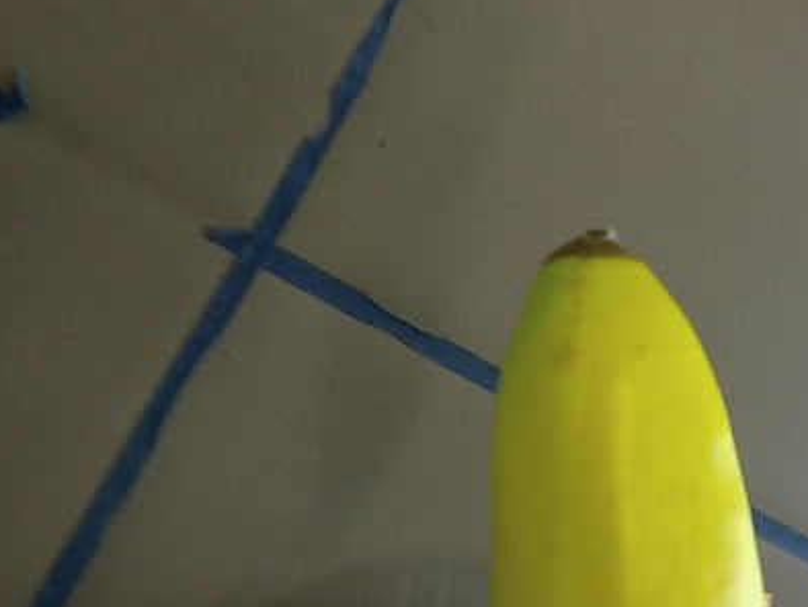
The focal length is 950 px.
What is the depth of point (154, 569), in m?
0.331
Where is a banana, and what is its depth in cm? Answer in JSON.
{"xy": [626, 569], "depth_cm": 13.0}
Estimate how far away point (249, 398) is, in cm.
34.3
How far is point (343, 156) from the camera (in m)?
0.356
